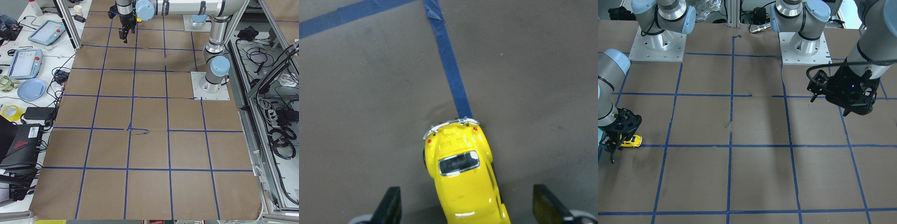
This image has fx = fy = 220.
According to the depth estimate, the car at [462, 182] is 13.6 centimetres from the camera.
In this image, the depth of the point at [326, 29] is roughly 15.4 centimetres.
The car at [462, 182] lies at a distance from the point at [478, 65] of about 8.2 centimetres.
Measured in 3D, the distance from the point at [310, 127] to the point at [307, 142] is 1.3 centimetres.
